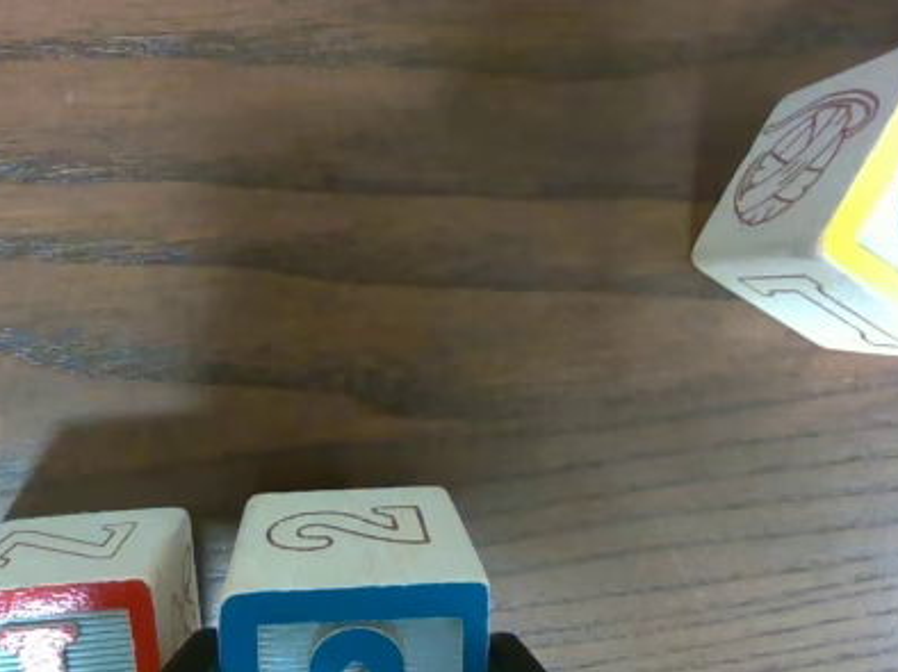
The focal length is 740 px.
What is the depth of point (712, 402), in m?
0.119
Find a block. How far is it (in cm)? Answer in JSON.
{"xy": [887, 231], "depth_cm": 8.7}
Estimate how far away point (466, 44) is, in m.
0.108
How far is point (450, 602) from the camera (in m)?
0.079
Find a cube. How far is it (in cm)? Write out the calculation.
Pixel: (356, 593)
Opposite edges: (219, 647), (486, 653)
Apparent size = √((486 − 219)² + (653 − 647)²) = 267 px
True size ≈ 2.9 cm
Distance = focal length × true size / apparent size = 740 × 2.9 / 267 = 8.0 cm
